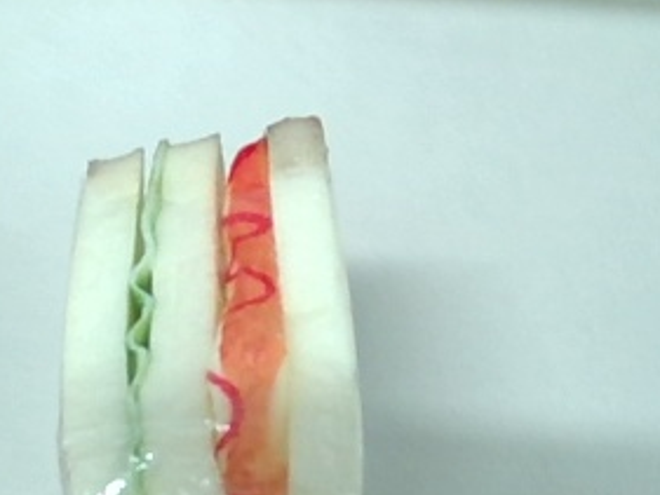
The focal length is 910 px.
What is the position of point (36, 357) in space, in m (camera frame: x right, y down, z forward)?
(-0.099, 0.037, 0.301)

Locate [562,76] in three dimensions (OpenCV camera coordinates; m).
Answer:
(0.073, -0.053, 0.303)

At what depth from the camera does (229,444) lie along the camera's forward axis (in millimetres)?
128

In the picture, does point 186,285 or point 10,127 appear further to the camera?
point 10,127

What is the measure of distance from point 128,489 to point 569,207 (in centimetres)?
21.1

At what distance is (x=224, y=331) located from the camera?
0.446 ft

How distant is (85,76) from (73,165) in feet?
0.094

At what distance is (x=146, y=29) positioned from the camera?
0.301 m

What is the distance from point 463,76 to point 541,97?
0.084 feet

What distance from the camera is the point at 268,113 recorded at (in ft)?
0.990

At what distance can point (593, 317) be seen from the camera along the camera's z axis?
11.93 inches

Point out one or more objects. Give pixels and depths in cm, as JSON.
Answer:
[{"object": "cream tray", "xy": [651, 275], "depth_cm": 30.3}]

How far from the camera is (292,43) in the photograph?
30.2cm

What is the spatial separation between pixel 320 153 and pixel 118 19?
0.170m

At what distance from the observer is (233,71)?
0.302m

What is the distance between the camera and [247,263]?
0.144 meters

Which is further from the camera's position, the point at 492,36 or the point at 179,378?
the point at 492,36
